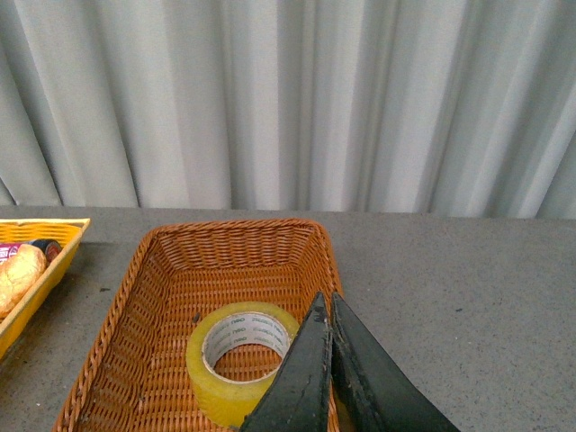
Prompt: Say the depth of the spot at (x=86, y=161). Measure in inches.
Response: 23.7 in

Prompt: Tell me whether the basket near (x=157, y=298) is closer to the camera than the spot at (x=109, y=367). (Y/N)
Response: N

Prompt: What is the distance between the camera and the spot at (x=94, y=348)? Measure in inches.
Response: 12.7 in

Prompt: What's the camera depth reading for the spot at (x=373, y=306)? Measure in inches.
Response: 18.1 in

Prompt: Which is further into the scene, the spot at (x=496, y=363) or the spot at (x=157, y=157)?
Response: the spot at (x=157, y=157)

Prompt: Quick one: depth of the spot at (x=504, y=331)? Measure in inches.
Response: 16.8 in

Prompt: The spot at (x=504, y=331) from the basket near (x=157, y=298), distance? Measure in inches.
Response: 16.5 in

Prompt: What's the 3D distance the spot at (x=94, y=348) to the spot at (x=86, y=161)? Measure in inches.
Response: 15.4 in

